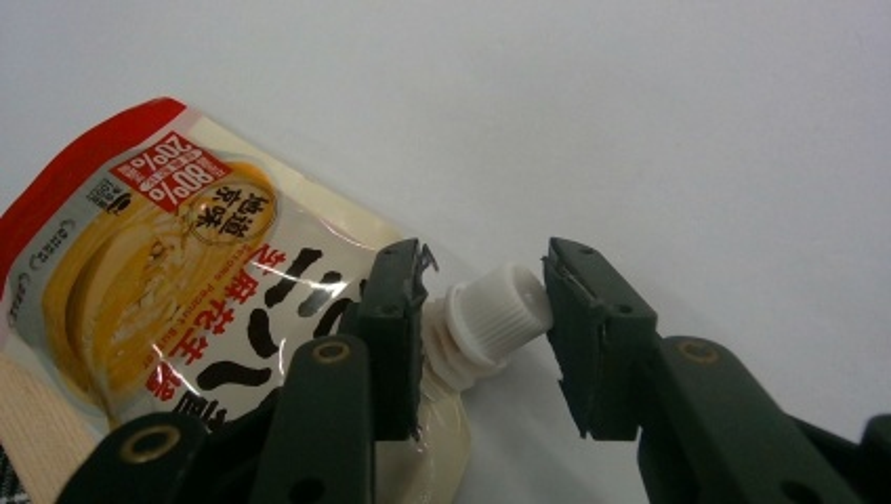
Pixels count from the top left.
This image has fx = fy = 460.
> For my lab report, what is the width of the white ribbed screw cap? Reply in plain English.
Around 21 mm across.
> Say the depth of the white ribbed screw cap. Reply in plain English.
91 mm or so.
